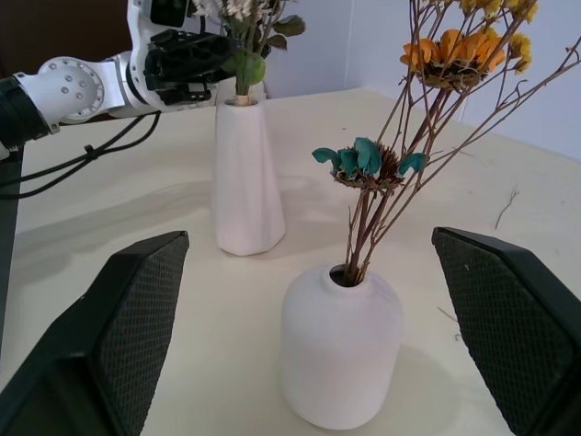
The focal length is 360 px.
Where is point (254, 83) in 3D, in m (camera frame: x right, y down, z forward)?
(-0.031, -0.116, 0.310)

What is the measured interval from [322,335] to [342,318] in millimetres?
15

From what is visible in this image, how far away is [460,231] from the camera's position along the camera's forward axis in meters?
0.096

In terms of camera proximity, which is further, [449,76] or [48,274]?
[48,274]

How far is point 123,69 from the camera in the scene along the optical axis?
13.39 inches

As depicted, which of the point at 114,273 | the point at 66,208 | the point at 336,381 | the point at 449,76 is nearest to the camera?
the point at 114,273

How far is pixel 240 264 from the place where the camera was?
1.193 ft

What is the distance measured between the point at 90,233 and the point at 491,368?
412 mm

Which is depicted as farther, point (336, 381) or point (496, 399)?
point (336, 381)

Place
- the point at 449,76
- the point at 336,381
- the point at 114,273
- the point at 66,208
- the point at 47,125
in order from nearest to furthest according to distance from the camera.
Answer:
the point at 114,273 → the point at 449,76 → the point at 336,381 → the point at 47,125 → the point at 66,208

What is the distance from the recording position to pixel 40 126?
319 mm

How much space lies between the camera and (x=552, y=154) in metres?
0.627

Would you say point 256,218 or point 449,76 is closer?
point 449,76

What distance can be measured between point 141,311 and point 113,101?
34.0 centimetres

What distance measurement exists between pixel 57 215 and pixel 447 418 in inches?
17.33

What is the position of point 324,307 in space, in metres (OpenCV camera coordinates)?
(0.019, 0.049, 0.199)

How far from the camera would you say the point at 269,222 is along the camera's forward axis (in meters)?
0.362

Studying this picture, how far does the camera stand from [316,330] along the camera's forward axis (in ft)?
0.655

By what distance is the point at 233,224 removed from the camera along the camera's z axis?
35.4cm

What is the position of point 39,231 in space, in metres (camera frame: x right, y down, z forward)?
(-0.278, 0.015, 0.392)

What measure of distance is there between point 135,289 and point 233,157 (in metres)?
0.264

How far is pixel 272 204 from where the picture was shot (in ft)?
1.173

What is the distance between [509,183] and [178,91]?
48.3 cm
